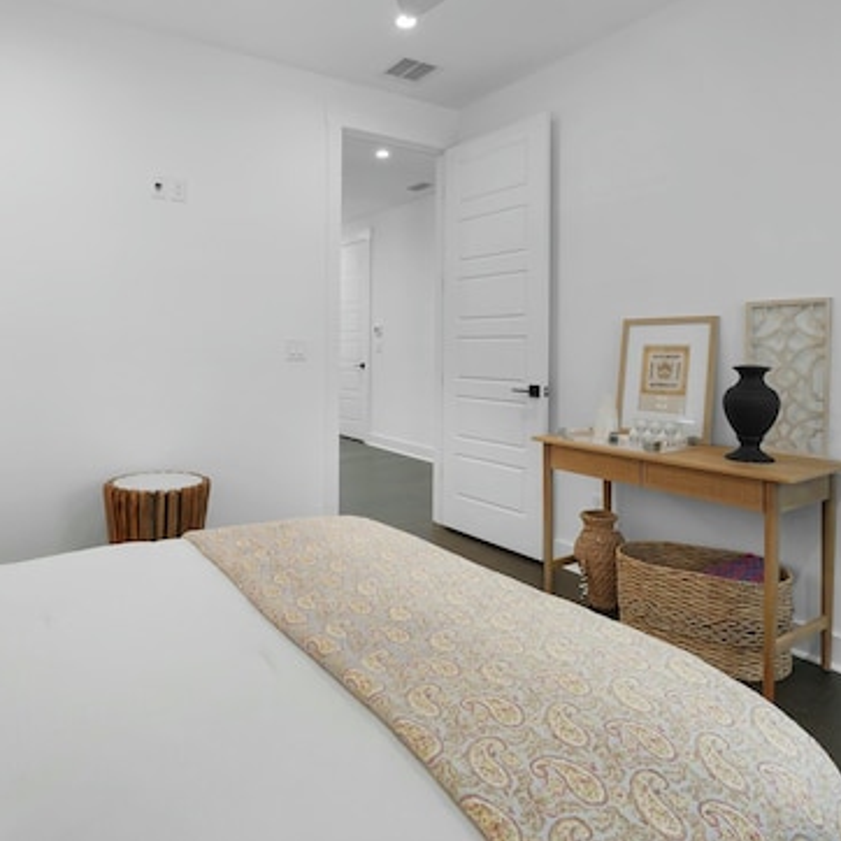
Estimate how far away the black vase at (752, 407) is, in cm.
228.4
